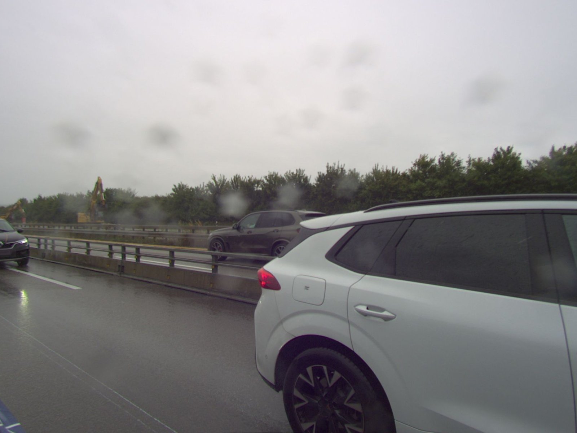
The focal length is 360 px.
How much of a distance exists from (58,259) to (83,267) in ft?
7.27

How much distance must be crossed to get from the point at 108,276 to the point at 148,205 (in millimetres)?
64549

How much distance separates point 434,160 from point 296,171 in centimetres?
1706

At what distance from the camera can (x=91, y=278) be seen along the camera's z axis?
33.2 ft

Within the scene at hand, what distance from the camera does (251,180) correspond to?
53.9 metres

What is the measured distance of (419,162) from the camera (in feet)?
127

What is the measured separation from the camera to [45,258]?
505 inches

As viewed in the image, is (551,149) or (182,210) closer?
(551,149)

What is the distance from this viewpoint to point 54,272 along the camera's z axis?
10160mm

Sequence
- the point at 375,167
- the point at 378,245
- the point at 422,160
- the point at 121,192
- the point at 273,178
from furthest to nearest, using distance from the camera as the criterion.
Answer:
1. the point at 121,192
2. the point at 273,178
3. the point at 375,167
4. the point at 422,160
5. the point at 378,245

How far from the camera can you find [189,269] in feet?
34.8

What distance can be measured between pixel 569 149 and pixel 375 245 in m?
38.5

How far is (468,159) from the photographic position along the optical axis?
3747cm

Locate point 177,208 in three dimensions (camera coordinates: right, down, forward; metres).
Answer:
(-19.81, -1.45, 63.20)

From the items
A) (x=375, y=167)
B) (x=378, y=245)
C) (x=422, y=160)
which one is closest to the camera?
(x=378, y=245)

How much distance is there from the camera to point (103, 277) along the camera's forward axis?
9.53 m

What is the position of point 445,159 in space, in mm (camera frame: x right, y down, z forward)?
(15391, -5454, 36416)

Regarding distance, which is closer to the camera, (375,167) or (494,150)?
(494,150)

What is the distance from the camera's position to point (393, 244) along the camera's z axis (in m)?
2.14

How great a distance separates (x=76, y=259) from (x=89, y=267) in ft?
3.03

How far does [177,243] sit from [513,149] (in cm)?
3078

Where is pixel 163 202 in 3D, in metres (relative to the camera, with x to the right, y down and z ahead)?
(-23.54, -2.57, 66.60)

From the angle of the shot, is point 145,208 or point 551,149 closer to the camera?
point 551,149
